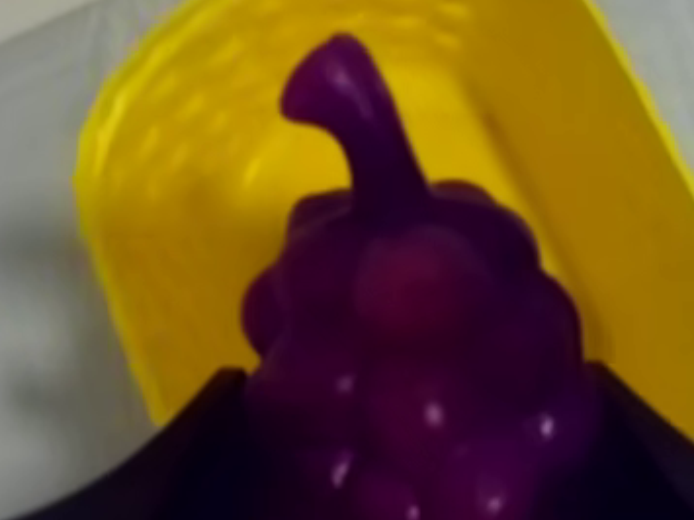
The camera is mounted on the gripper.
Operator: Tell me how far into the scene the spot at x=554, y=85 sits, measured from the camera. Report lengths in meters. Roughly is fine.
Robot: Estimated at 0.27 meters.
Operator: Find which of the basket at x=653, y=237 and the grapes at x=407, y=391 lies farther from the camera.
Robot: The more distant is the basket.
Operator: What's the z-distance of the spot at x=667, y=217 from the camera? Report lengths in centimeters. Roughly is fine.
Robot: About 23 centimeters.
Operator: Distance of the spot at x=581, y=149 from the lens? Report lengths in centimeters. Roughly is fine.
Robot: About 27 centimeters.
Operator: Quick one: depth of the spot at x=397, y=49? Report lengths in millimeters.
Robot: I'd say 333 millimeters.
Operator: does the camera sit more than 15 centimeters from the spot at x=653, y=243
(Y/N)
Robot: Y
